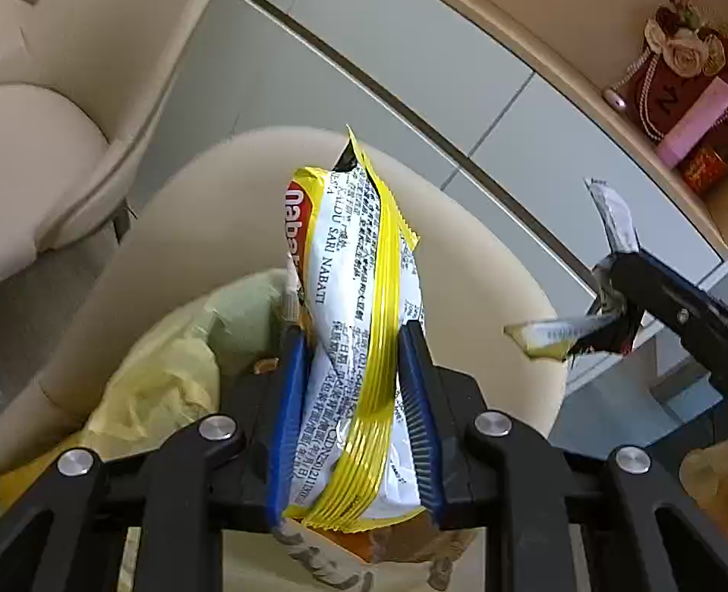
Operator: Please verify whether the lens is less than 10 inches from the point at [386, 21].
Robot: no
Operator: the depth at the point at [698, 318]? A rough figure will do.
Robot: 6 inches
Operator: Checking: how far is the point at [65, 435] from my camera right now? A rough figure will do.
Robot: 17 inches
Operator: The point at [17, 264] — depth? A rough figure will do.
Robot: 23 inches
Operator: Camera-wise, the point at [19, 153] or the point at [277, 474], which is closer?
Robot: the point at [277, 474]
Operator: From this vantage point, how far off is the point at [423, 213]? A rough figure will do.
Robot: 13 inches
